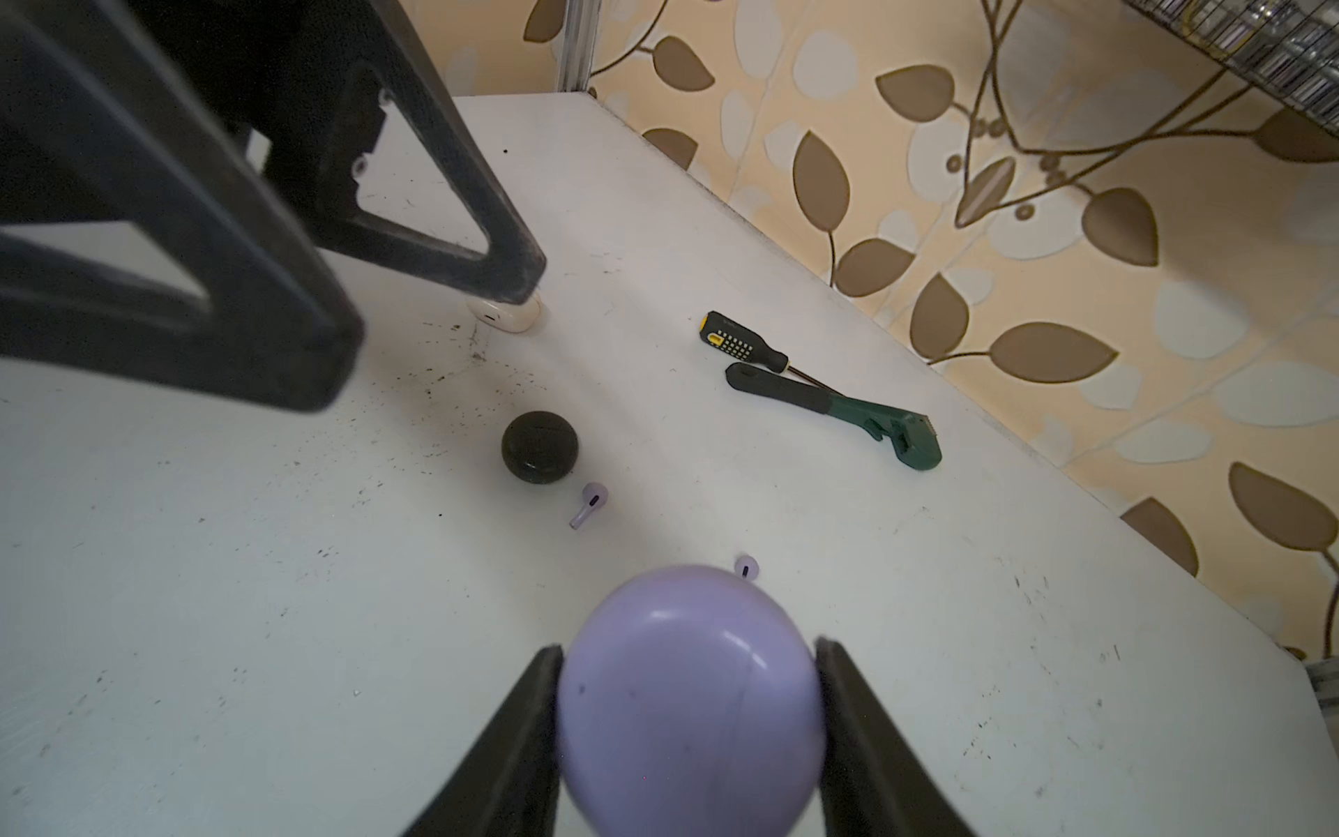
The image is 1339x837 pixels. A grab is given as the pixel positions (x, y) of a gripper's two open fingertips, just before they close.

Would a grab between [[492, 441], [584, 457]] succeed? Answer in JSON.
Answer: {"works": true}

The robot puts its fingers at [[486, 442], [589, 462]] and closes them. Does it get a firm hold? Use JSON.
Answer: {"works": true}

